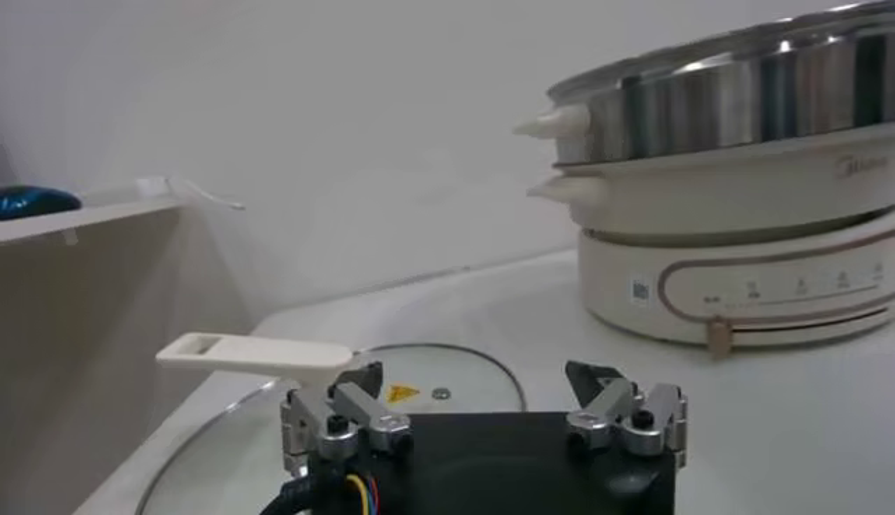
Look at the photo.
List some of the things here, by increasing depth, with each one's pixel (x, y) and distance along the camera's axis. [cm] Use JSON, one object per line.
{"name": "white electric cooker", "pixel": [723, 192], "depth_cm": 31.0}
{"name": "glass pot lid", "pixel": [232, 465], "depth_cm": 35.2}
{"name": "blue object", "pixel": [16, 202], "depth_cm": 51.3}
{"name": "white shelf", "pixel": [143, 196], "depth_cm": 70.2}

